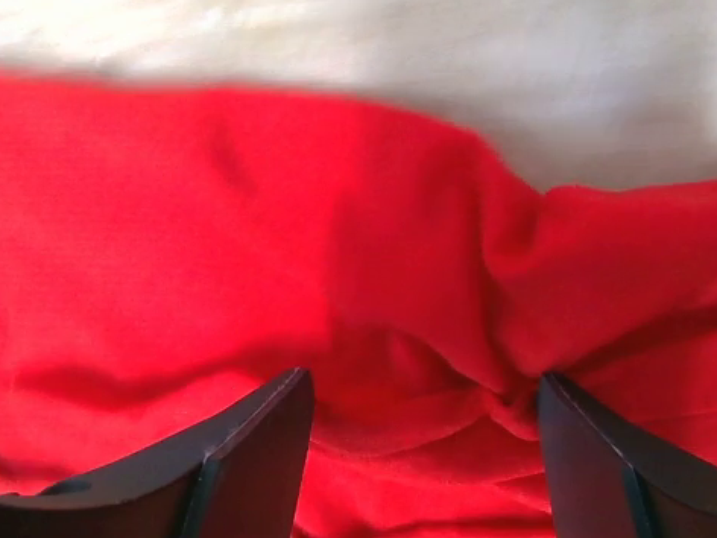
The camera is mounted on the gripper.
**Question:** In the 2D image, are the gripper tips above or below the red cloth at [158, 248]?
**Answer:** The gripper tips appear below the red cloth at [158, 248] in the 2D image.

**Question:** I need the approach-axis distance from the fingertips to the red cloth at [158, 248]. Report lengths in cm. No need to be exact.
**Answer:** I'd say 4 cm.

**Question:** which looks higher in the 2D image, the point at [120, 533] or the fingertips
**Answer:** In the 2D image, the fingertips appear higher than the point at [120, 533].

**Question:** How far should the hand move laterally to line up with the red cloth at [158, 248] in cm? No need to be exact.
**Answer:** About 8 cm to the left.

